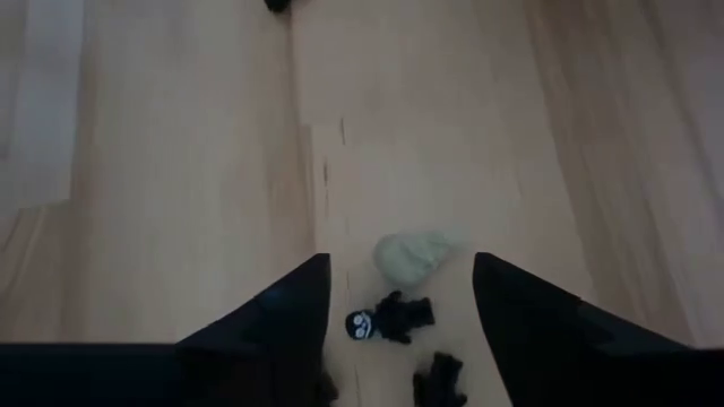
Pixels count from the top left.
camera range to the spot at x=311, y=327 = 0.083 m.
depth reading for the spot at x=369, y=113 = 0.177 m.
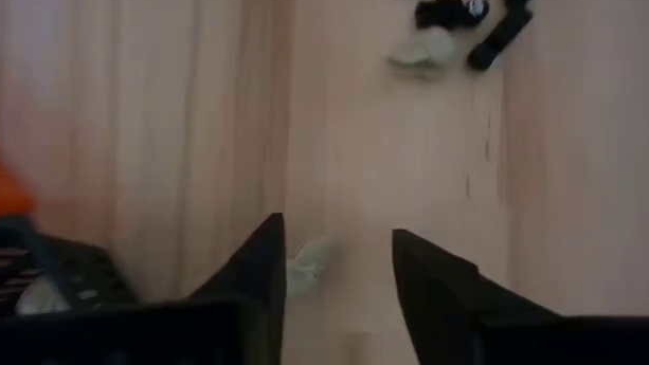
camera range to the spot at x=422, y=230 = 0.170 m.
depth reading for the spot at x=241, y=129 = 0.174 m.
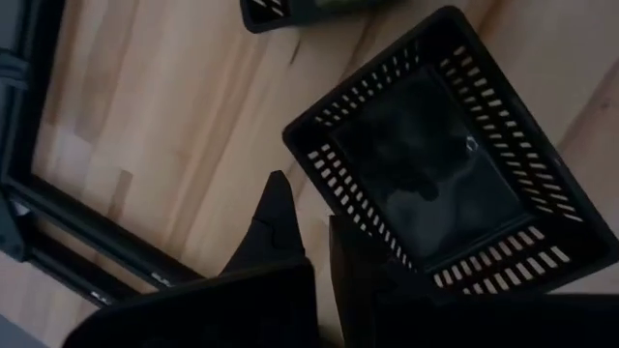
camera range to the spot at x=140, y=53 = 0.258 m.
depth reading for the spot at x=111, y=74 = 0.268 m.
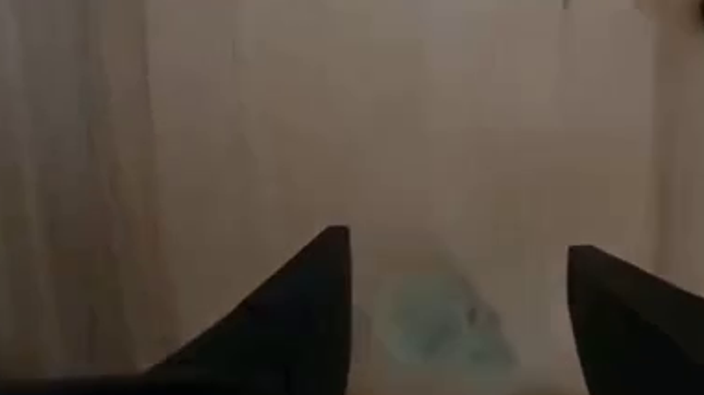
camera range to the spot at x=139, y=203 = 0.142 m.
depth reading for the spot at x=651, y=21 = 0.128 m.
